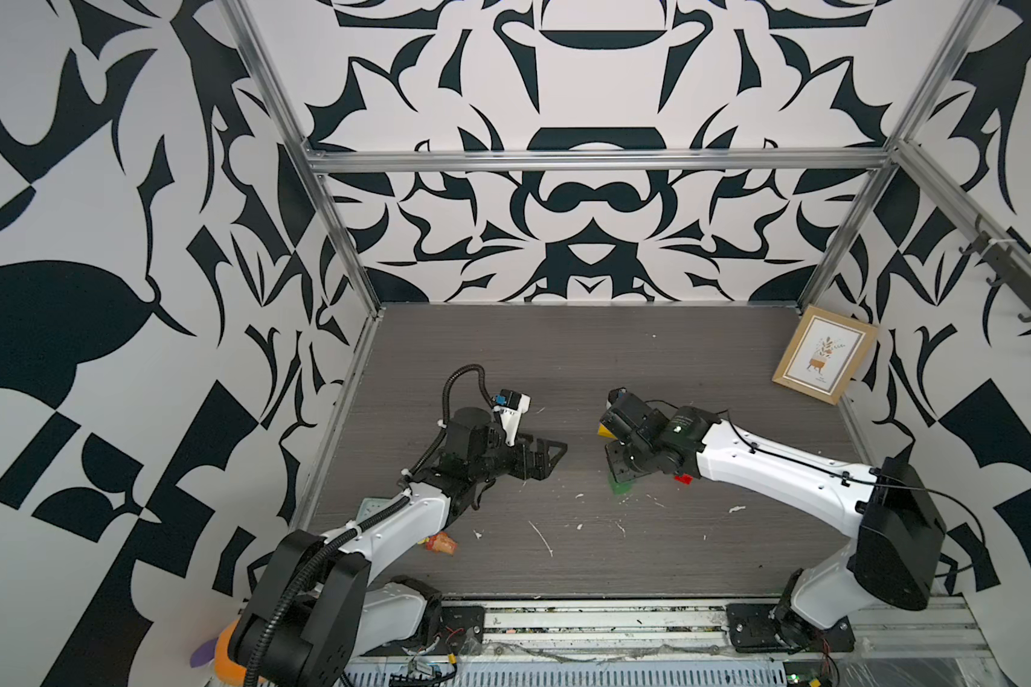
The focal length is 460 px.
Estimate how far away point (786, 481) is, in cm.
49.2
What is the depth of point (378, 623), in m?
0.54
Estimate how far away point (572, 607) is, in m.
0.79
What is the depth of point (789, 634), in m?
0.67
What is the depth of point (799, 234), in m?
1.11
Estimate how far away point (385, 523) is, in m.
0.52
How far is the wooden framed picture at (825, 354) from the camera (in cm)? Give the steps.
Actual size ≈ 19.1 cm
Endpoints: (809, 395), (841, 314)
Apparent size = √((841 − 809)² + (395 − 314)²) = 87 px
Depth = focal length × actual size ÷ apparent size = 460 × 19.1 ÷ 87 = 101.0 cm
